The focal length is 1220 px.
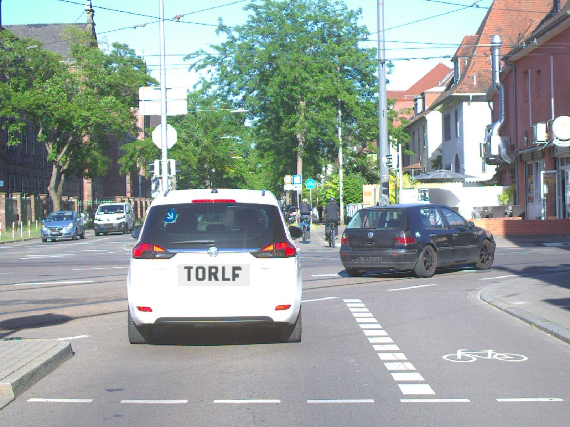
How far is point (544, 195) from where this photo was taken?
166 feet

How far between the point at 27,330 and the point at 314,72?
6198 cm

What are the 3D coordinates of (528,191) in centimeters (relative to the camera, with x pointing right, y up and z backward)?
(1056, 96, -5280)

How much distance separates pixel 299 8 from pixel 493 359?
69.4m

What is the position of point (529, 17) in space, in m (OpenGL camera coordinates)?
(14.36, 11.44, -71.38)

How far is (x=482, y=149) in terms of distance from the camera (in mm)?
68161

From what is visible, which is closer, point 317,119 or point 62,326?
point 62,326

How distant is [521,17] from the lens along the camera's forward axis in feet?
234

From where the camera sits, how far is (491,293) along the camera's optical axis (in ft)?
62.1

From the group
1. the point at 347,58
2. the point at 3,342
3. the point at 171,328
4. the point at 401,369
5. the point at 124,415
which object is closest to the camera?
the point at 124,415

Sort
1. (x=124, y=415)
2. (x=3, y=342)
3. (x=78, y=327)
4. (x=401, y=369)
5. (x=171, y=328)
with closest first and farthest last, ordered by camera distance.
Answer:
(x=124, y=415)
(x=401, y=369)
(x=171, y=328)
(x=3, y=342)
(x=78, y=327)

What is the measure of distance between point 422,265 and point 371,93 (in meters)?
56.5

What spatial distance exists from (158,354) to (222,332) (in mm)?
749

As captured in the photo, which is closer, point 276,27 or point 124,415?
point 124,415

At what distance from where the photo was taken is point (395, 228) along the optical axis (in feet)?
73.1

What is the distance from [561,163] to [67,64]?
42.3m

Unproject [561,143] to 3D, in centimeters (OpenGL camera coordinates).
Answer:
(1052, 265, -4619)

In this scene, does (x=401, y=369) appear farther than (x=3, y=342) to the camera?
No

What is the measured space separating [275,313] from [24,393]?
3152 millimetres

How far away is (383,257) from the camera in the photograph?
73.4 ft

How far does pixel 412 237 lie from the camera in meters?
22.2

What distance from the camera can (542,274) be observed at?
74.5ft

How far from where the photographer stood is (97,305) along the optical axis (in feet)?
58.5
